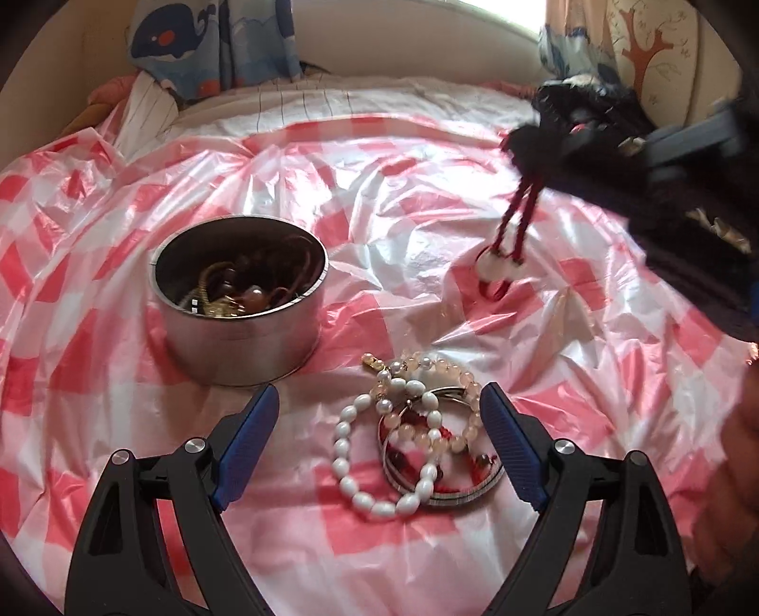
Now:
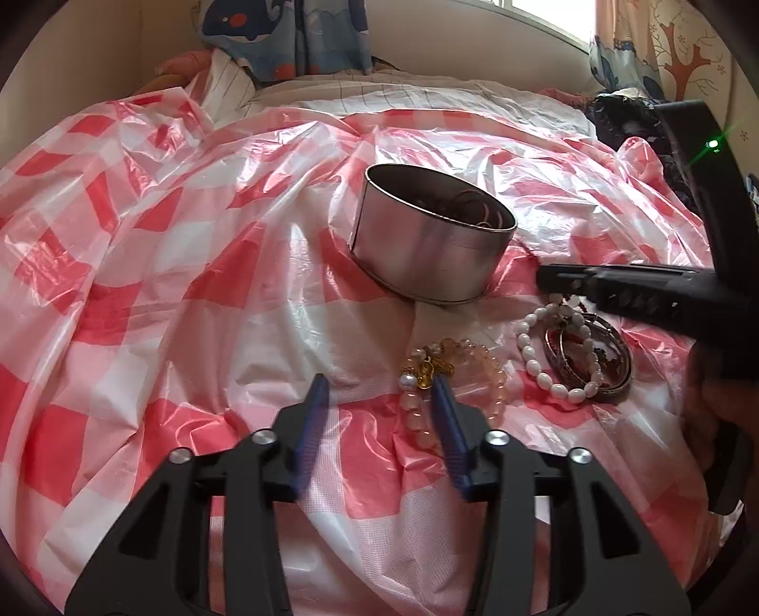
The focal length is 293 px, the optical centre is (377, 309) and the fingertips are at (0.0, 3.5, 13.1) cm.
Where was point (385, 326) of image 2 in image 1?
[180, 412]
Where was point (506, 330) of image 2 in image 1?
[322, 415]
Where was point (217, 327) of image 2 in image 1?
[72, 410]
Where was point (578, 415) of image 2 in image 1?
[375, 534]
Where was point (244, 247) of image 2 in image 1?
[83, 336]
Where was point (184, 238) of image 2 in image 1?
[65, 312]
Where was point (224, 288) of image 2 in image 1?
[73, 377]
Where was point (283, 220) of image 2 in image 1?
[117, 298]
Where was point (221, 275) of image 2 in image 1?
[67, 367]
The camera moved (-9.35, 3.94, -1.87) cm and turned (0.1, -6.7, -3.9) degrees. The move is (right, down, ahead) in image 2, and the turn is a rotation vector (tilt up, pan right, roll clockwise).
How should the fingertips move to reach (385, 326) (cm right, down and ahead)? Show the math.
Match in image 1: (180, 412)
Lens distortion: too large to triangulate
Depth ≈ 14.9 cm
Right of the camera = (x - centre x) · depth / focal length = (385 - 377) · 14.9 / 293 = 0.4 cm
Down from the camera = (y - centre y) · depth / focal length = (326 - 309) · 14.9 / 293 = 0.9 cm
From the fingertips = (right, down, depth) - fingertips = (0.4, 0.9, 14.9) - (0.0, 3.5, 13.1) = (0.4, -2.6, 1.8) cm
Would closing now pinch that exact spot? no
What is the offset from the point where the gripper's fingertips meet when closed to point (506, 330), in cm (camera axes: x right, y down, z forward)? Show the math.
Match in image 1: (322, 415)
Lens distortion: too large to triangulate
Depth ≈ 15.9 cm
Right of the camera ≈ 7.5 cm
Down from the camera ≈ 1.2 cm
From the fingertips = (right, down, depth) - fingertips = (7.5, 1.2, 15.9) - (0.0, 3.5, 13.1) = (7.5, -2.3, 2.8) cm
Would closing now pinch that exact spot? no
